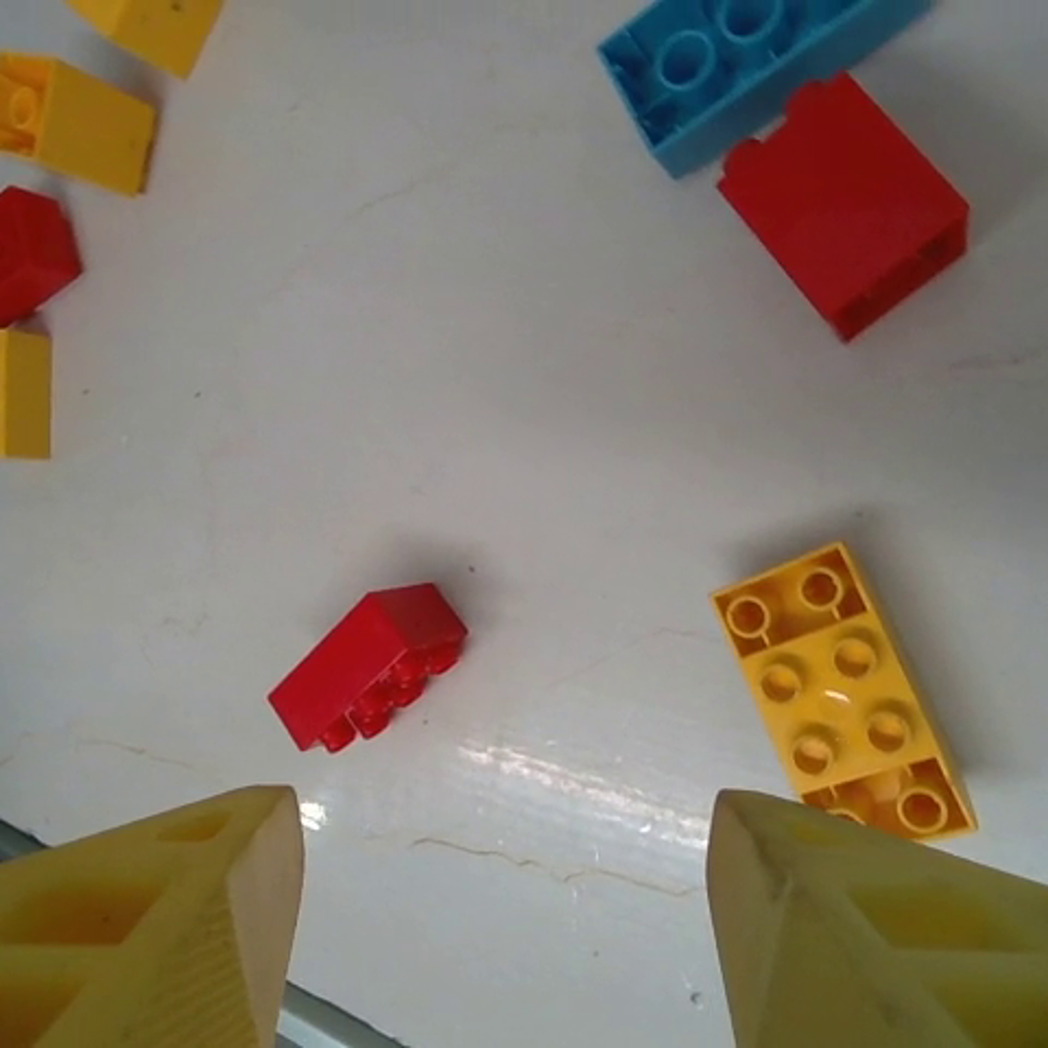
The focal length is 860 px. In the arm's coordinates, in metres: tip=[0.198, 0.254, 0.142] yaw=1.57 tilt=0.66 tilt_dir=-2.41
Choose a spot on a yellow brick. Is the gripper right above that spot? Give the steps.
Yellow brick: pixel (843, 693)
Spot straight below the gripper: (732, 676)
Gap right in the image ~ 0.024 m
Gap up in the image ~ -0.001 m
Image right, in the arm's axes = (cos(yaw), sin(yaw)) = (cos(1.57), sin(1.57)) = (0.001, 1.000)
Image up, in the arm's axes = (-sin(yaw), cos(yaw)) = (-1.000, 0.001)
Move = gap right * image right + gap up * image up = 0.024 * (0.001, 1.000) + (-0.001) * (-1.000, 0.001) = (0.001, 0.024) m
New position = tip + move = (0.198, 0.254) + (0.001, 0.024) = (0.199, 0.278) m
Length of the move = sqrt(0.001**2 + 0.024**2) = 0.024 m
Lined up (within 0.02 m)? 0.024 >= 0.02, so no
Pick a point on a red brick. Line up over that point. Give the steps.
Red brick: pixel (372, 667)
Spot straight below the gripper: (732, 676)
Gap right in the image ~ -0.089 m
Gap up in the image ~ -0.003 m
Image right, in the arm's axes = (cos(yaw), sin(yaw)) = (cos(1.57), sin(1.57)) = (0.001, 1.000)
Image up, in the arm's axes = (-sin(yaw), cos(yaw)) = (-1.000, 0.001)
Move = gap right * image right + gap up * image up = -0.089 * (0.001, 1.000) + (-0.003) * (-1.000, 0.001) = (0.003, -0.089) m
New position = tip + move = (0.198, 0.254) + (0.003, -0.089) = (0.201, 0.165) m
Length of the move = sqrt(0.003**2 + (-0.089)**2) = 0.089 m
Lined up before moving (within 0.02 m)? 0.089 >= 0.02, so no
